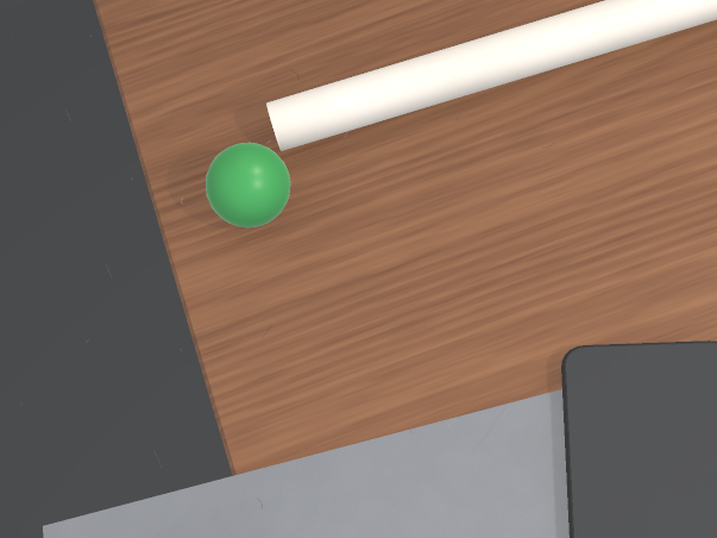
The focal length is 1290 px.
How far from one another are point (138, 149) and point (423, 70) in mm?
151

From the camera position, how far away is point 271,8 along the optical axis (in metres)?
0.684

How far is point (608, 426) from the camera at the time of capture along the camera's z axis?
52.5 cm

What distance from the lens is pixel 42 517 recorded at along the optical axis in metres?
1.413

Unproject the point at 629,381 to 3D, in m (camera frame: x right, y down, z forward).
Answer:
(0.112, 0.046, 0.533)

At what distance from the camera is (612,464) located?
20.31 inches

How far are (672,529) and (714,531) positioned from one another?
0.015m

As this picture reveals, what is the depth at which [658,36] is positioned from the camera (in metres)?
0.623

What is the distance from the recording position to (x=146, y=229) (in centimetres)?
159.0

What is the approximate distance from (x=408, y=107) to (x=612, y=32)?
4.07 inches

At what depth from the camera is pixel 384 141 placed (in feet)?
2.059

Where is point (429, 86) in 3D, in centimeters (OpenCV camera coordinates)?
(3.4, -8.7, 61.4)

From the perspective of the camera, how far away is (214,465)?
141.3 cm

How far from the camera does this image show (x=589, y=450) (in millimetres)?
521

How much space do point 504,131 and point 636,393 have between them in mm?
154

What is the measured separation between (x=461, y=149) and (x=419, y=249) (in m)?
0.059

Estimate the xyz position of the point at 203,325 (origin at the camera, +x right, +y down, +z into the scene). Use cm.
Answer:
(-7.1, 2.6, 59.0)
